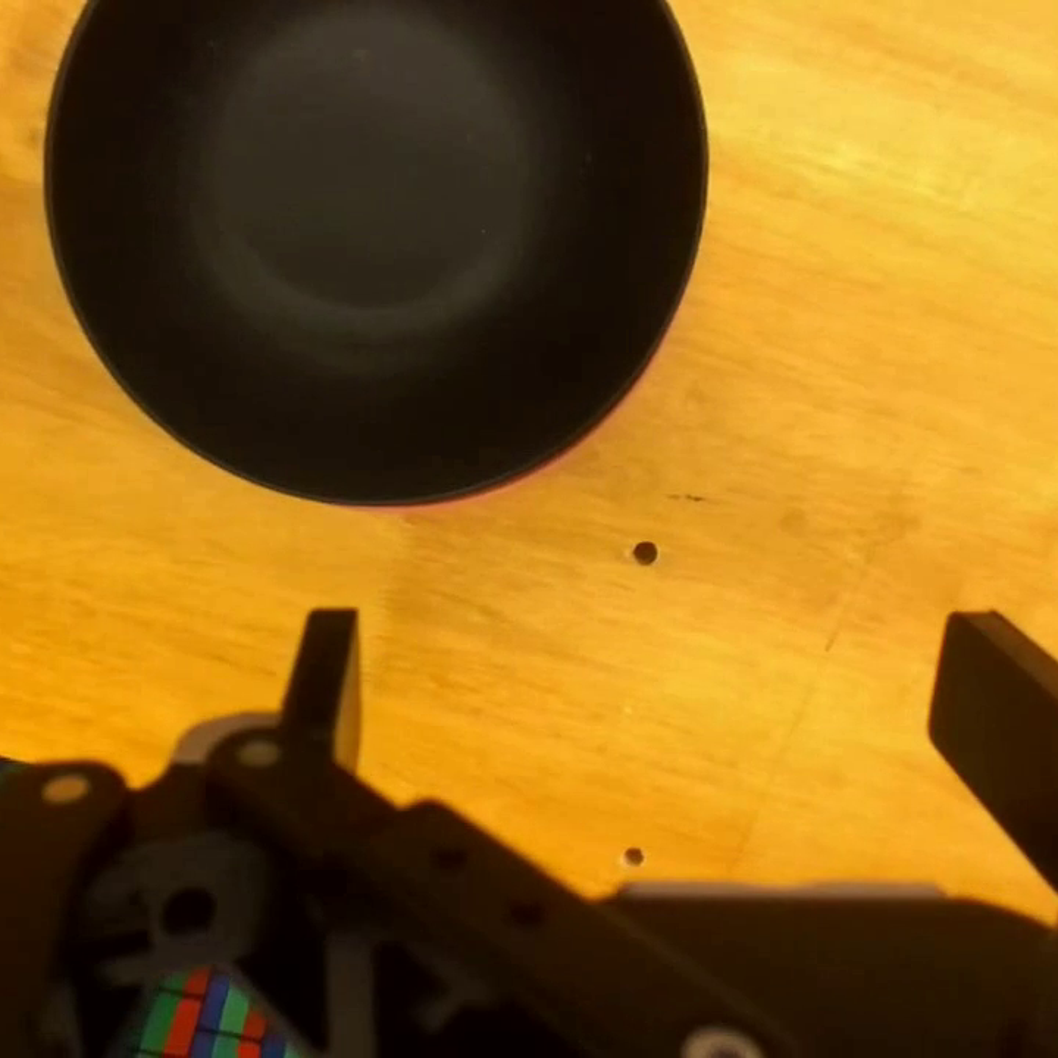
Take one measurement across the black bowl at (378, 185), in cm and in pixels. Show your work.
Actual size ≈ 17.5 cm
Opposite edges: (56, 252), (694, 252)
Size in pixels = 694 − 56 = 638 px
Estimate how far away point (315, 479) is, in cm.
32.6
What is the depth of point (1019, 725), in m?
0.137
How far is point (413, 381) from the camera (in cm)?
36.0
